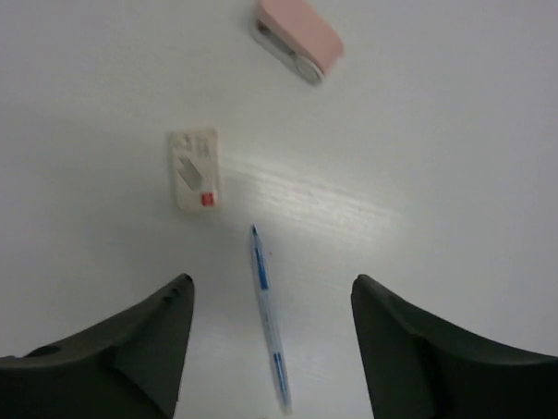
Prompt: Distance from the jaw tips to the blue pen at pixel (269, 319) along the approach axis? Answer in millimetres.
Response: 43

